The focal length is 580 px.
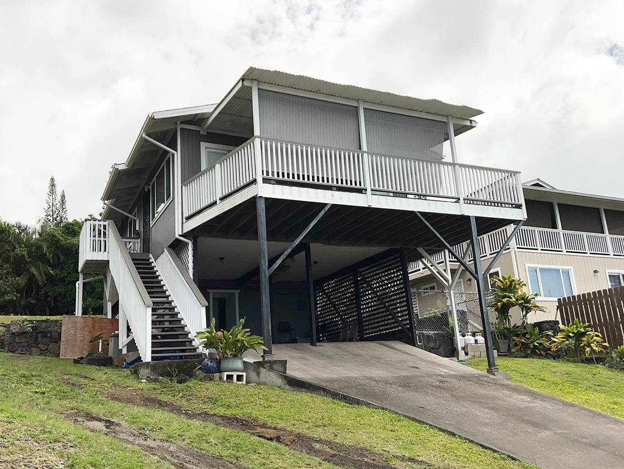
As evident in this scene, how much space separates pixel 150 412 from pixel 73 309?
23.0m

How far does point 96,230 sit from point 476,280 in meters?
9.97

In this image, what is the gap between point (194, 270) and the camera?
12534 mm

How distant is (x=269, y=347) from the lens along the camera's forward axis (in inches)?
389

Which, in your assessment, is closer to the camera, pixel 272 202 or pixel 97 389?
pixel 97 389

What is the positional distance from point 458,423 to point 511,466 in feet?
4.85

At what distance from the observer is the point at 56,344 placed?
1536cm

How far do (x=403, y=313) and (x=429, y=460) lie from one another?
932 centimetres

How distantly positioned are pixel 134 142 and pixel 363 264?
721 centimetres

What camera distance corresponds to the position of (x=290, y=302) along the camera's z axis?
1827 centimetres

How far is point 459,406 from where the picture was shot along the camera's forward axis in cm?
892

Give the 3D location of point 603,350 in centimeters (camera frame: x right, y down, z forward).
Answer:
(725, 289, 1433)

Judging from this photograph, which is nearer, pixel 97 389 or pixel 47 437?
pixel 47 437

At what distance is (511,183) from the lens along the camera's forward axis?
13871mm

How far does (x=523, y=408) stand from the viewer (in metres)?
9.22

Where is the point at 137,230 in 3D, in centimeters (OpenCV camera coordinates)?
(-548, -14, 1816)

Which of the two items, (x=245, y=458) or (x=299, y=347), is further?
(x=299, y=347)

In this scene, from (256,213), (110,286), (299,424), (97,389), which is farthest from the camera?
(110,286)

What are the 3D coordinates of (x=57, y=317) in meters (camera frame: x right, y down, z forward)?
(-8.57, 2.79, 19.41)

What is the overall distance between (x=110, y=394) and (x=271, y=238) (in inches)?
240

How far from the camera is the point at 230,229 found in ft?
41.8

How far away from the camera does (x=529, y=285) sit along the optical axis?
19712 millimetres

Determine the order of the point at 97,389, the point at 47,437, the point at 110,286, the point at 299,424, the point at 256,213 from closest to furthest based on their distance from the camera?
the point at 47,437 → the point at 299,424 → the point at 97,389 → the point at 256,213 → the point at 110,286
